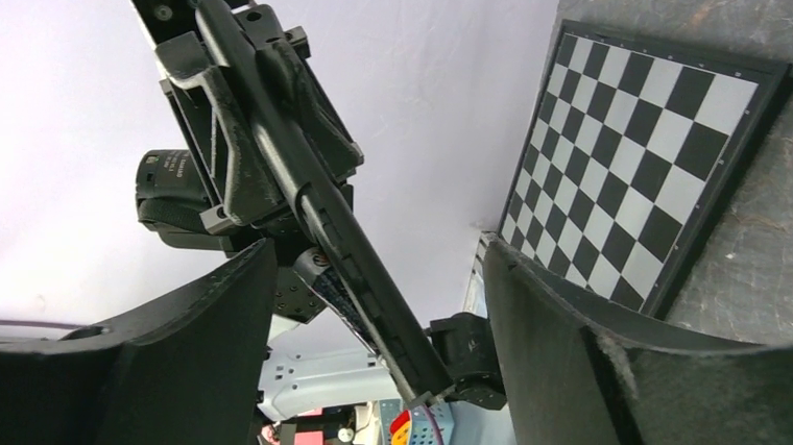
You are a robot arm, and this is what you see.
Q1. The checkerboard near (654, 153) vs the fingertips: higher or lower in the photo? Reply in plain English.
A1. The checkerboard near (654, 153) is higher in the photo.

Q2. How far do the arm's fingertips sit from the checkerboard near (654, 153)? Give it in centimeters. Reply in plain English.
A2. Measured from the fingertips, the checkerboard near (654, 153) is 32.1 centimeters away.

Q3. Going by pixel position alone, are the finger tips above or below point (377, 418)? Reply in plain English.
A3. In the image, the finger tips are above point (377, 418).

